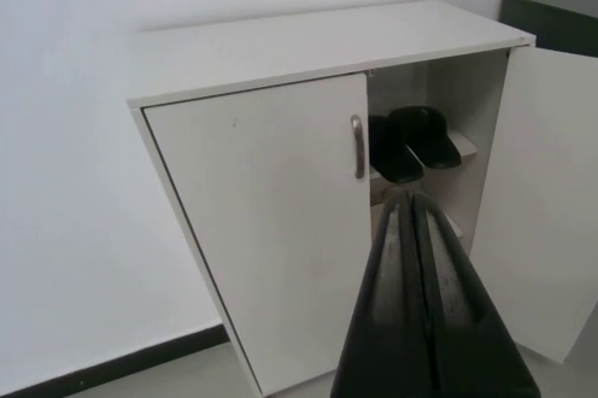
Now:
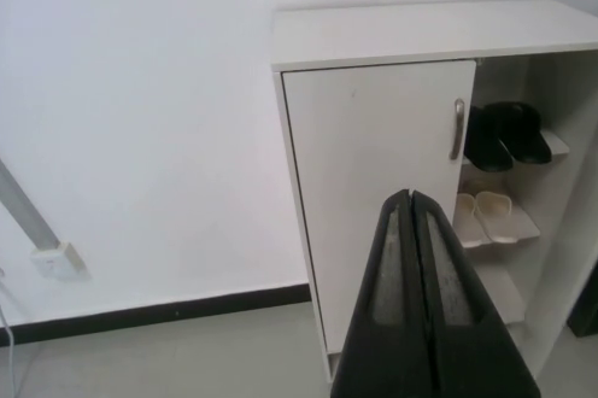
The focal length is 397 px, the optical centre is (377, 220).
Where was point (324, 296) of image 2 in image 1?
[246, 339]
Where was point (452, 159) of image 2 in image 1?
[358, 178]
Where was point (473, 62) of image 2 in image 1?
[362, 75]
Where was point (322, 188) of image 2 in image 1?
[218, 229]
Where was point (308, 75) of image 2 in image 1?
[175, 108]
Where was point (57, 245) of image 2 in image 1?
out of view
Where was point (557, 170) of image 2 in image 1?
[469, 171]
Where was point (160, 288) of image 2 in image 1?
[56, 358]
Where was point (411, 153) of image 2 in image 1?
[313, 177]
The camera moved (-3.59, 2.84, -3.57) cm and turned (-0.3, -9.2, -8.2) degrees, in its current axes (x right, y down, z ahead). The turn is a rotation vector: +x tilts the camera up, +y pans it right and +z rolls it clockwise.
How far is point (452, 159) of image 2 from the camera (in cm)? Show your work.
In image 1: (358, 178)
Lens distortion: small
With the camera's turn undone = (358, 178) rotated by (0.3, 9.2, 8.2) degrees = (428, 178)
Shift in x = 428 − 452 = -24 px
Pixels from centre = 428 − 377 = 51 px
Depth = (focal length × move right − pixels from centre × move ahead) / shift = (397 × (-3.59) − 51 × (-3.57)) / (-24) = (-1425.23 − (-182.07)) / (-24) = -1243.16 / (-24) = 51.8 cm
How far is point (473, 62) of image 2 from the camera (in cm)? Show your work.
In image 1: (362, 75)
Lens distortion: small
With the camera's turn undone = (362, 75) rotated by (0.3, 9.2, 8.2) degrees = (447, 75)
Shift in x = 447 − 473 = -26 px
Pixels from centre = 447 − 377 = 70 px
Depth = (focal length × move right − pixels from centre × move ahead) / shift = (397 × (-3.59) − 70 × (-3.57)) / (-26) = (-1425.23 − (-249.9)) / (-26) = -1175.33 / (-26) = 45.2 cm
